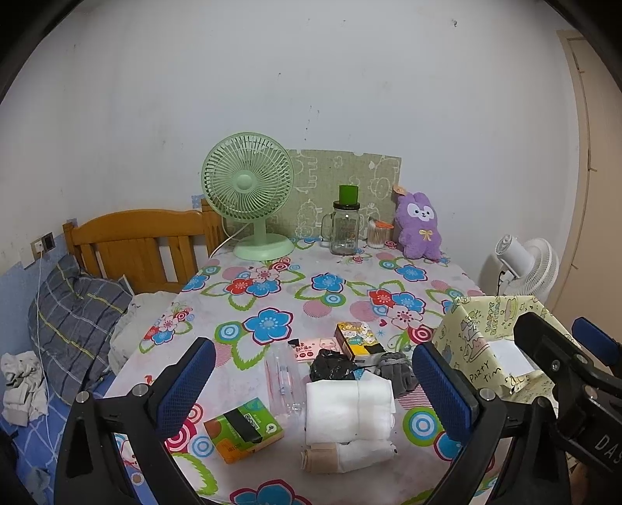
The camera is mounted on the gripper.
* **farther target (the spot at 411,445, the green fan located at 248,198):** the green fan located at 248,198
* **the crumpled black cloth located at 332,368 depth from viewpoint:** 266 millimeters
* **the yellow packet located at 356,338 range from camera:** 321 millimeters
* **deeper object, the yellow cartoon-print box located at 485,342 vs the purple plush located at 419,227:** the purple plush
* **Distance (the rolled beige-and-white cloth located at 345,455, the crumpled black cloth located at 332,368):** 106 millimeters
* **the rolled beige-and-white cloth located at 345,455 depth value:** 183 millimeters
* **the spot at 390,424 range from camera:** 205 millimeters
